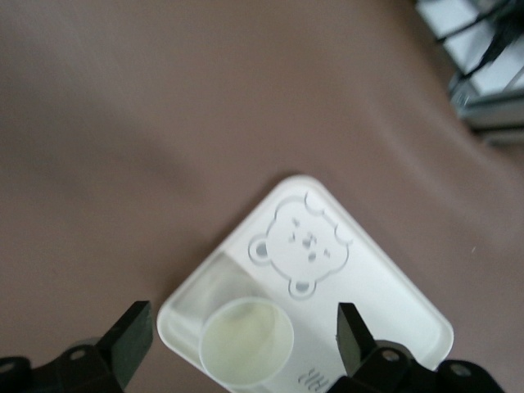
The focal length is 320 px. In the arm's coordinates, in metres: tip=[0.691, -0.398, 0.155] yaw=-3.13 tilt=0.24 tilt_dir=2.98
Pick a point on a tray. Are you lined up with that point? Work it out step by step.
Tray: pixel (299, 245)
Where the gripper would land: (217, 243)
Offset right in the picture ≈ 0.084 m
Offset up in the picture ≈ -0.008 m
Picture right, in the arm's axes = (cos(yaw), sin(yaw)) = (cos(-3.13), sin(-3.13)) = (-1.000, -0.012)
Picture up, in the arm's axes = (-sin(yaw), cos(yaw)) = (0.012, -1.000)
Move = offset right * picture right + offset up * picture up = 0.084 * (-1.000, -0.012) + (-0.008) * (0.012, -1.000) = (-0.084, 0.007) m
Target = tip + move = (0.691, -0.398) + (-0.084, 0.007) = (0.607, -0.391) m
Distance to move = sqrt((-0.084)^2 + 0.007^2) = 0.084 m
Lined up (within 0.02 m)? 0.084 >= 0.02, so no
